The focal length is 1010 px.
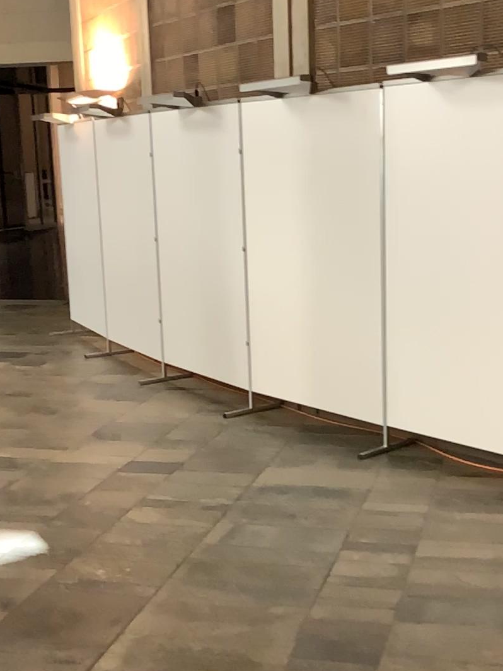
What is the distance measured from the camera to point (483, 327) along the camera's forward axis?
4.82 metres

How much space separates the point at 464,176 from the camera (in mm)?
4777

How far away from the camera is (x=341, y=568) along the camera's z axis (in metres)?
3.91

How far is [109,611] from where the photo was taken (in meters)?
3.62

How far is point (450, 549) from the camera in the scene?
4.04 meters

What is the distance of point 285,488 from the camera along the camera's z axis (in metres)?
4.87

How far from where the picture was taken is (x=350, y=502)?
15.2ft

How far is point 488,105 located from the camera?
15.2ft

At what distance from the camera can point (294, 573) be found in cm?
389
